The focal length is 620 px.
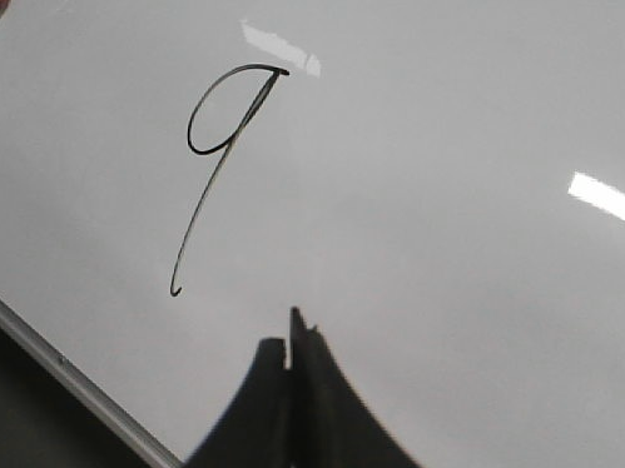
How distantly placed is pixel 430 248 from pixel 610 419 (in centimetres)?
12.0

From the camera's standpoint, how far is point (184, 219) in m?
0.425

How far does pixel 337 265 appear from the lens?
375 millimetres

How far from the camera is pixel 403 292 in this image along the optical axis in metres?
0.357

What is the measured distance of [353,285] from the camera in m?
0.371

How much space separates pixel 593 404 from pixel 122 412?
31.4 centimetres

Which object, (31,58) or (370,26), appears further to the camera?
(31,58)

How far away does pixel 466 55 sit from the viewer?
13.46 inches

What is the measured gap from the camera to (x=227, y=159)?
1.345ft

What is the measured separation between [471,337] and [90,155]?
0.302 metres

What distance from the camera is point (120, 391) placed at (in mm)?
449

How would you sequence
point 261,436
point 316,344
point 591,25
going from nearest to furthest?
1. point 261,436
2. point 316,344
3. point 591,25

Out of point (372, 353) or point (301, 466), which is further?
point (372, 353)

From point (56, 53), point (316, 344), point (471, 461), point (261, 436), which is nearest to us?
point (261, 436)

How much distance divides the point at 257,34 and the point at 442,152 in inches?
5.80

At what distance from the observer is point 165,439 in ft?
1.418

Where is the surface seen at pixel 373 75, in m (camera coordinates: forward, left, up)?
(0.366, -0.036, 0.094)

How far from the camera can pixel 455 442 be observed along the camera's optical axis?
34.6cm

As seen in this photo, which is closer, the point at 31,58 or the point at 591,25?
the point at 591,25

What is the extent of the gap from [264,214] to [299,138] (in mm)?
54

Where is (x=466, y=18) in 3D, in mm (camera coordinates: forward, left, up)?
(342, -85, 119)

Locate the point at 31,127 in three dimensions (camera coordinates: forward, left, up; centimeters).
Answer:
(48.3, 22.4, 8.6)

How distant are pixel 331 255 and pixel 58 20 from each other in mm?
291
